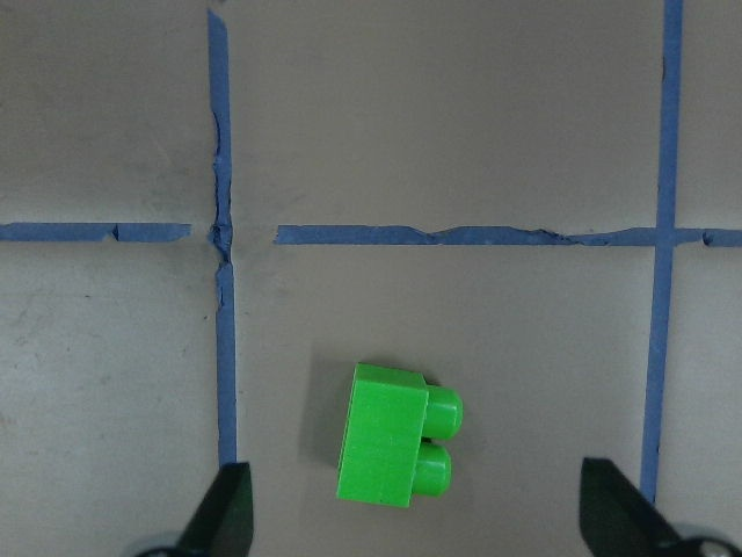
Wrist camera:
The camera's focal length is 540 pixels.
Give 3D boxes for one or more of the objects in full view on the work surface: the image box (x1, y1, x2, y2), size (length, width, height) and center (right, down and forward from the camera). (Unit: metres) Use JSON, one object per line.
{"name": "green toy brick", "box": [337, 363, 463, 507], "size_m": [0.064, 0.057, 0.034], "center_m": [0.015, 0.081, 0.285]}

